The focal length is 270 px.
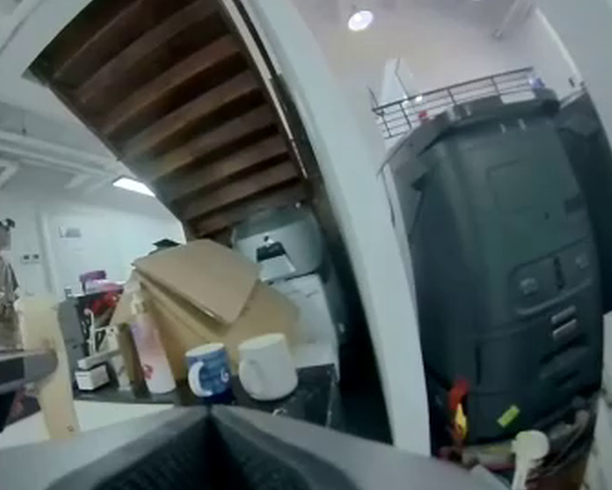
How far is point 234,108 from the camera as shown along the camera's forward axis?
1.852m

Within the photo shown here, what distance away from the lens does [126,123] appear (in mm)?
1632

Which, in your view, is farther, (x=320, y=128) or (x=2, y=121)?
(x=2, y=121)

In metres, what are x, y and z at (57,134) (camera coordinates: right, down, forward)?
(-2.106, -1.078, 1.711)

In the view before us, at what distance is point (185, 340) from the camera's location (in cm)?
54.6

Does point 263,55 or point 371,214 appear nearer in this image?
point 371,214

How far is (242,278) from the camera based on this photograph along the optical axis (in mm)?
797

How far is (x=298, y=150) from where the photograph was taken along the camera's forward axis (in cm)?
247.3

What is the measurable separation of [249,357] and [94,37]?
6.434 feet

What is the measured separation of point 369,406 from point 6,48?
2.750 meters

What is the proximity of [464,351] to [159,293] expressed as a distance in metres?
0.832

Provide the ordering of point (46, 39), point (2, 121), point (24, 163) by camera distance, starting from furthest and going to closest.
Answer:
point (24, 163)
point (2, 121)
point (46, 39)

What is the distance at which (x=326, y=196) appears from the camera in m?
2.548

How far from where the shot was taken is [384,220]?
0.718 metres

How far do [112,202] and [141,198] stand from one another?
1.929 ft

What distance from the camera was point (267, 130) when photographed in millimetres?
2033

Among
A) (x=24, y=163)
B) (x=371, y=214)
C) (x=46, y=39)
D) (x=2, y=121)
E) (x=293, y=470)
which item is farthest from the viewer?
(x=24, y=163)

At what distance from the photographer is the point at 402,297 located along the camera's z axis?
70.8cm

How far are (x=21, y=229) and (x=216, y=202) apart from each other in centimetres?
199.3

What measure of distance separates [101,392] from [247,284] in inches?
20.14

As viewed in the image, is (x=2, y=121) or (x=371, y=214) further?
(x=2, y=121)

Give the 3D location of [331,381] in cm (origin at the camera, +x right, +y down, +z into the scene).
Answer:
(5.2, 22.5, 44.5)

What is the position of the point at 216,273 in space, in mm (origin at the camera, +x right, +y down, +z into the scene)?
(-238, 76, 714)
